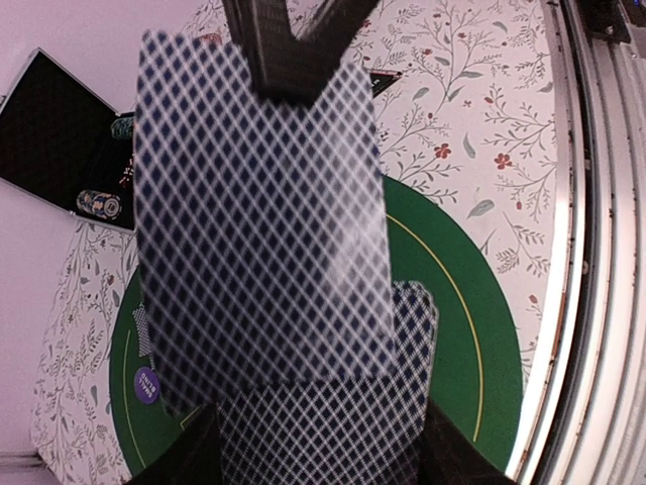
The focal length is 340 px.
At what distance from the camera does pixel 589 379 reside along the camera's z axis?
0.21 meters

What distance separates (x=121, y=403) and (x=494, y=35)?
68.0 cm

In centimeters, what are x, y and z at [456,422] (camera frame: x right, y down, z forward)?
(11.3, 15.3, 24.3)

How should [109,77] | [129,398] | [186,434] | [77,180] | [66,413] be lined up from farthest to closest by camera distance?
[109,77] → [77,180] → [66,413] → [129,398] → [186,434]

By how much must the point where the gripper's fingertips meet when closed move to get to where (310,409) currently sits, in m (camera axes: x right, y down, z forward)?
(-0.003, -0.011, -0.018)

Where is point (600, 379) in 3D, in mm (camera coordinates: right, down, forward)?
(238, 120, 209)

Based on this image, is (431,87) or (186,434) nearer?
(186,434)

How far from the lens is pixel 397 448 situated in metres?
0.07

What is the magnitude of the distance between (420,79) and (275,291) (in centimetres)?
37.8

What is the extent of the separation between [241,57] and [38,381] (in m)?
0.70

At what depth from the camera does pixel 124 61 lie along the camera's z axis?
1.761 feet

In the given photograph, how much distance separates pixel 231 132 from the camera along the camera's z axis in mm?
69

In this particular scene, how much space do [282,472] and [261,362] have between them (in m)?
0.03

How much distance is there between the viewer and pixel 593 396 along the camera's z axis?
0.677 feet

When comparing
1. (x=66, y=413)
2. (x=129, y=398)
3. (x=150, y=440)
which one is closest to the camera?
(x=150, y=440)

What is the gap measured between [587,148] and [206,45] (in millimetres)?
390

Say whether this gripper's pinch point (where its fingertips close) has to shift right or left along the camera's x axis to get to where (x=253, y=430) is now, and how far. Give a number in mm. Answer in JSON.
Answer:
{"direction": "left", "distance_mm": 17}

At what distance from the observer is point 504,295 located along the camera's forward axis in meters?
0.26

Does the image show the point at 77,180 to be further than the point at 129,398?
Yes

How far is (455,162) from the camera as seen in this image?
1.048 ft

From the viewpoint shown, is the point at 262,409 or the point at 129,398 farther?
the point at 129,398

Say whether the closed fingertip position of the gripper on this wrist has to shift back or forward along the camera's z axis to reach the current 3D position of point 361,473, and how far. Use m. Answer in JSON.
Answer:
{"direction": "back", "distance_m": 0.020}

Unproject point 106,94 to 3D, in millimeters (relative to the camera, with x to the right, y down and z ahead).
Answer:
(-404, -270, 524)

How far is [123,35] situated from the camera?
0.51 meters

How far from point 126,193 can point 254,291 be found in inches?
19.38

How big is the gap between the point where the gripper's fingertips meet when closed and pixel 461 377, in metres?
0.21

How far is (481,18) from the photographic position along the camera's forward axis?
366 millimetres
